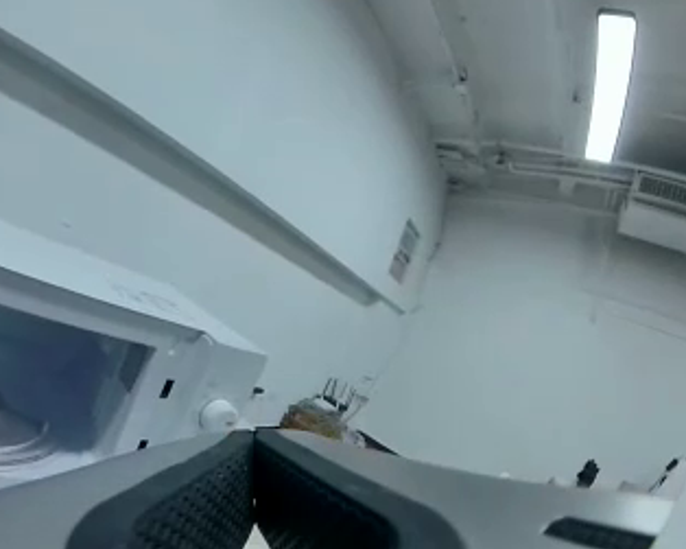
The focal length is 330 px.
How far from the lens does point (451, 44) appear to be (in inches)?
81.89

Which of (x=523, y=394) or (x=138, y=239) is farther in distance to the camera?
(x=523, y=394)

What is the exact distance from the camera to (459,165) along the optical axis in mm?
3403

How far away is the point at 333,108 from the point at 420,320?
7.958 ft

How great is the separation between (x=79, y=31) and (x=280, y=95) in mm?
970

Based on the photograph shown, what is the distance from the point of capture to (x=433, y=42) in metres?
2.139

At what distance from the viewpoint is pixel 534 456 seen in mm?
2674

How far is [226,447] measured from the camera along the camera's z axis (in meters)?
0.091

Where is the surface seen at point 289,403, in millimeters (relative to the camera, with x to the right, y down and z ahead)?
(-394, 1037, 2530)

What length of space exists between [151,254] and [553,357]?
3.320 meters

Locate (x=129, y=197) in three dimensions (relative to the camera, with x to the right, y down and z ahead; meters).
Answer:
(-0.870, -0.328, 1.159)

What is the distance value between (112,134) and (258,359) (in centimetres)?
122.7

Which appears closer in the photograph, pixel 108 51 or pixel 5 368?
pixel 5 368

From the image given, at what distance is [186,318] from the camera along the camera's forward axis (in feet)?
1.075

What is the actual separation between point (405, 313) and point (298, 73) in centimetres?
265.3

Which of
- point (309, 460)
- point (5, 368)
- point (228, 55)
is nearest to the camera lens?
point (309, 460)

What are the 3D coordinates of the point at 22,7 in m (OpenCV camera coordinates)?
(-0.923, -0.867, 0.534)

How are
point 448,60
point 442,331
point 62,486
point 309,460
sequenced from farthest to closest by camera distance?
point 442,331 → point 448,60 → point 309,460 → point 62,486

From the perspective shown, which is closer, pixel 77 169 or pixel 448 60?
pixel 77 169

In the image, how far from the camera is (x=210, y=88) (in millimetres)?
1195

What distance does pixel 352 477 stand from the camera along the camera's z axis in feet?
0.264

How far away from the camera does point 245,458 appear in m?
0.095

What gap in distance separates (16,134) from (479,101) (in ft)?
10.678
